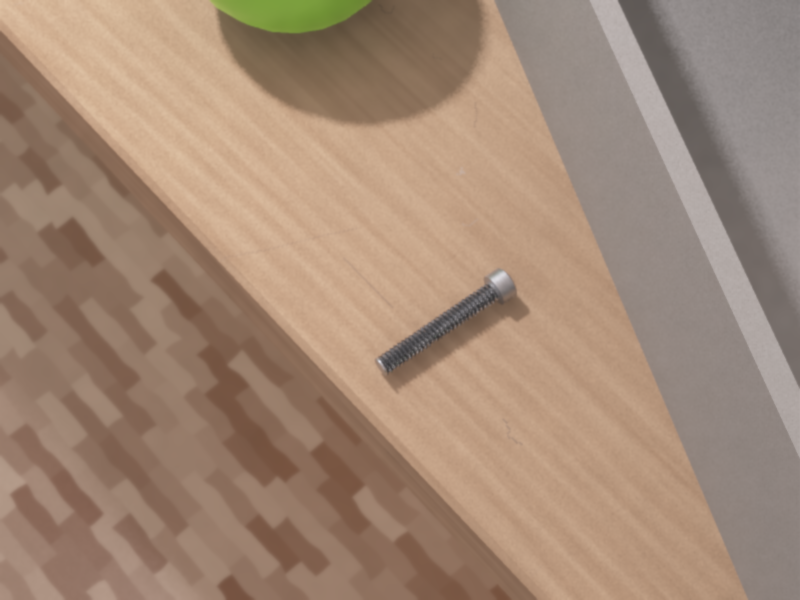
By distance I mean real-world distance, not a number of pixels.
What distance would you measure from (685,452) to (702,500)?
1.4 cm

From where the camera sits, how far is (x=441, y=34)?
420 mm

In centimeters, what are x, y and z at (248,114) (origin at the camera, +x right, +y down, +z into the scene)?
(-4.5, -5.5, 40.9)

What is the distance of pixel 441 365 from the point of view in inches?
14.79

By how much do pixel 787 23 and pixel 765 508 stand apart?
0.170m

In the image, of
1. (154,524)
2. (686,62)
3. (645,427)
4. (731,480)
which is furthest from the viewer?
(154,524)

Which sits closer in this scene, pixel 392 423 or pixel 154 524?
pixel 392 423

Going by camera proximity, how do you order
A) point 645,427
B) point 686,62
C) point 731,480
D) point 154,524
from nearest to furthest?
point 731,480, point 645,427, point 686,62, point 154,524

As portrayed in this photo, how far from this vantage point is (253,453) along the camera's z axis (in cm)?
109.8

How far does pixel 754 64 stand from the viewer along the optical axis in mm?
411

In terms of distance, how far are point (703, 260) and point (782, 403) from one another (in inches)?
1.48

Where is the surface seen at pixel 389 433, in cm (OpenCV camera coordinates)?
(-0.3, 3.6, 36.8)

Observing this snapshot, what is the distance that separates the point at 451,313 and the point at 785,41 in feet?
0.450

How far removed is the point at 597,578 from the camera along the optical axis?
13.83 inches

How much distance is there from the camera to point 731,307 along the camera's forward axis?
0.985 ft

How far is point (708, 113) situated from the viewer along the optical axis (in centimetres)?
40.4

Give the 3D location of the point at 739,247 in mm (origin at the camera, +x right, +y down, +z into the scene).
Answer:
(96, -15, 386)

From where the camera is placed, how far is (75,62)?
417mm

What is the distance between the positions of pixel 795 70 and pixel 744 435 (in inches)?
5.62

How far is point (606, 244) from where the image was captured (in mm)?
381

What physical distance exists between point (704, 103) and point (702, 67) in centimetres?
1.3

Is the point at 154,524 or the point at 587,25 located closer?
the point at 587,25
